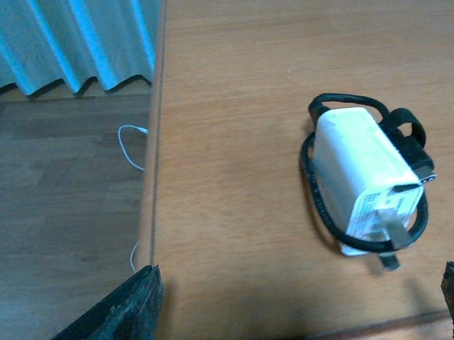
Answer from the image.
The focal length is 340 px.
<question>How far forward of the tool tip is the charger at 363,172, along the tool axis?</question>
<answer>1.0 inches.</answer>
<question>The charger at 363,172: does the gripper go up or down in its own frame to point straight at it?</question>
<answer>Up.</answer>
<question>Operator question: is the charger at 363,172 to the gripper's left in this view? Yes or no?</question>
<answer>No.</answer>
